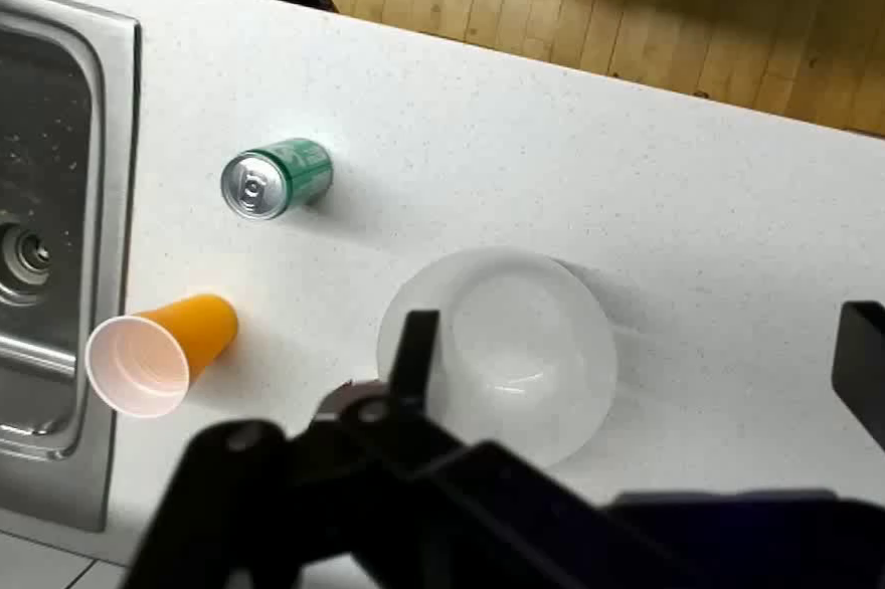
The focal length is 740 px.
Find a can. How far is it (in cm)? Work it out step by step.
Pixel: (278, 174)
Edge pixels: (267, 145), (285, 210)
Apparent span = sqrt((285 - 267)**2 + (210 - 145)**2) = 67 px
Real span ~ 5.3 cm
Distance from the camera = focal length * real span / apparent span = 740 * 5.3 / 67 = 58.5 cm
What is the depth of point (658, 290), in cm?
66.3
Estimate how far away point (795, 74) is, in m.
1.448
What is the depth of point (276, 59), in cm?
65.2
